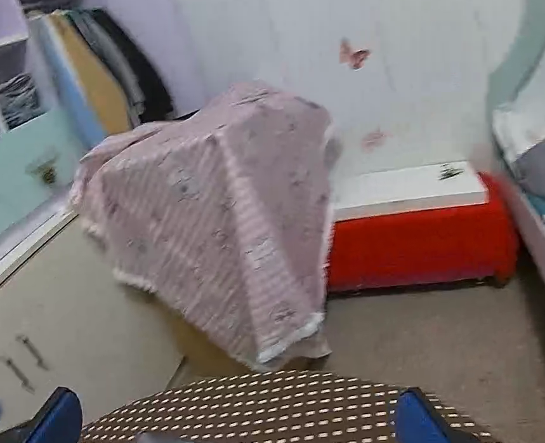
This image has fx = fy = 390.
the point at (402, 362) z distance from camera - 115.0 cm.
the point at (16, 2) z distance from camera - 91.2 cm.
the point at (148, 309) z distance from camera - 119.6 cm.
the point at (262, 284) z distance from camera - 92.2 cm.
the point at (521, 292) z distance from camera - 123.4 cm.
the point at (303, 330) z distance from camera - 95.5 cm.
